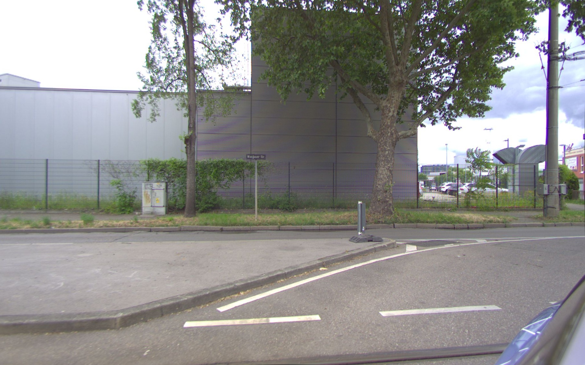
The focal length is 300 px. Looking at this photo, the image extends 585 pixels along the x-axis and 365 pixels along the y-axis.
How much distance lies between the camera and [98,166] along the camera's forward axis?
15679 millimetres

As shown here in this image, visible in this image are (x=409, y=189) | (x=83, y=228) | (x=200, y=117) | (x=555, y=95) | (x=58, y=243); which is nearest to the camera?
(x=58, y=243)

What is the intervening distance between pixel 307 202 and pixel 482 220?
8.44m

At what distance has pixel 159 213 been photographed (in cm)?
1523

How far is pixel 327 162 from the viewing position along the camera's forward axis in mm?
19802

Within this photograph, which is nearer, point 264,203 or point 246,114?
point 264,203

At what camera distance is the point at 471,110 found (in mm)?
17946

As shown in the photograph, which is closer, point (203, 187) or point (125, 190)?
point (203, 187)

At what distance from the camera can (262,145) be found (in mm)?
19373

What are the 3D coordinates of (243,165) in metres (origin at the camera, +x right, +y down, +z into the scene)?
(-2.45, -0.72, 16.37)

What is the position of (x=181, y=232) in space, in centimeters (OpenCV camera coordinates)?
(-382, 183, 1080)

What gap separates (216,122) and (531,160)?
2199 cm

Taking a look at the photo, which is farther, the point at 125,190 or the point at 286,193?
the point at 125,190

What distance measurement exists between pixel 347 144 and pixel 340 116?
1.78m

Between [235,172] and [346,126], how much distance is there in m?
8.13

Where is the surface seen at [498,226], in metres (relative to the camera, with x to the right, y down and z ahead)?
(8.62, 1.89, 12.43)

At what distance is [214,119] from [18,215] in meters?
10.7

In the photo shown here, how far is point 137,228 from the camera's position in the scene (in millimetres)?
11332

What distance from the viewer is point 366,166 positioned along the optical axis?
65.7ft

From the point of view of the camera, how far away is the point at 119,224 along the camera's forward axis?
1154 cm

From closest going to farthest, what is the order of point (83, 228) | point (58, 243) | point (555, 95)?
point (58, 243), point (83, 228), point (555, 95)

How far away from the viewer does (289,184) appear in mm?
19549

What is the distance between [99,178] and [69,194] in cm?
200
